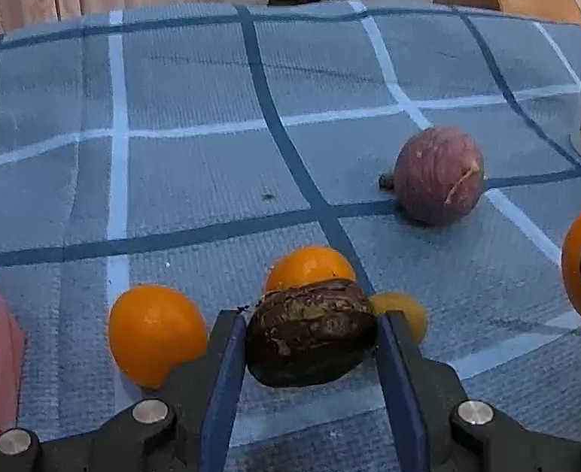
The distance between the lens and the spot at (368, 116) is 323 mm.
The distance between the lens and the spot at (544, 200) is 257 mm.
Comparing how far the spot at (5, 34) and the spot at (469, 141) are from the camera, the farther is the spot at (5, 34).
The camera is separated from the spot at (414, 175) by 218 mm.
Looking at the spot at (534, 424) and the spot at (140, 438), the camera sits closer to the spot at (140, 438).
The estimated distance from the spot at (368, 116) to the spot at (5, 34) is 305 mm.
